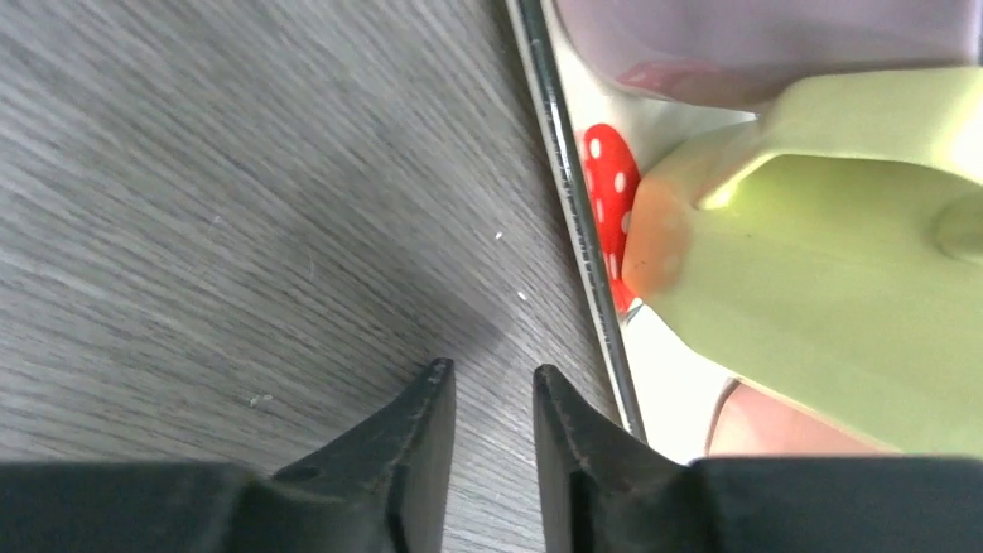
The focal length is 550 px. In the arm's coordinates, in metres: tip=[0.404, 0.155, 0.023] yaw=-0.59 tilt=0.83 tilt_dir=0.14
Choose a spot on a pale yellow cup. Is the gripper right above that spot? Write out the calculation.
Pale yellow cup: at (857, 279)
Where the gripper would land: (469, 363)
Error right in the image: about 0.043 m
Error up in the image: about 0.036 m
Image right, in the arm's axes = (cos(yaw), sin(yaw)) = (cos(-0.59), sin(-0.59)) = (0.831, -0.556)
Image up, in the arm's axes = (-sin(yaw), cos(yaw)) = (0.556, 0.831)
Move = error right * image right + error up * image up = 0.043 * (0.831, -0.556) + 0.036 * (0.556, 0.831) = (0.056, 0.006) m
Target = tip + move = (0.404, 0.155) + (0.056, 0.006) = (0.460, 0.161) m
Length of the move = sqrt(0.056^2 + 0.006^2) = 0.056 m
Lined up (within 0.02 m)? 0.056 >= 0.02, so no
